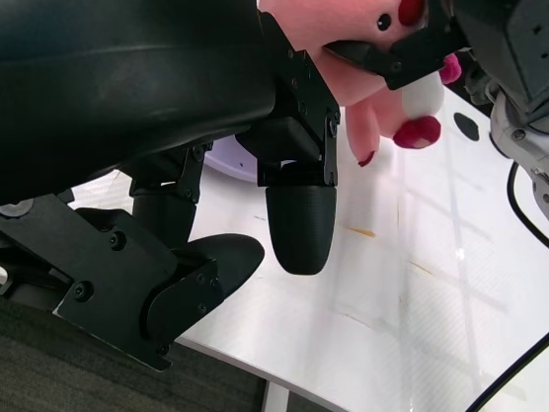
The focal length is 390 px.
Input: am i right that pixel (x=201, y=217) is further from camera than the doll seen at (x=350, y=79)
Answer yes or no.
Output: yes
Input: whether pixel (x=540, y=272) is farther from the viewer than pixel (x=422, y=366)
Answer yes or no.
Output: yes
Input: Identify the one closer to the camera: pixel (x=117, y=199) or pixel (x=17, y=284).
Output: pixel (x=17, y=284)
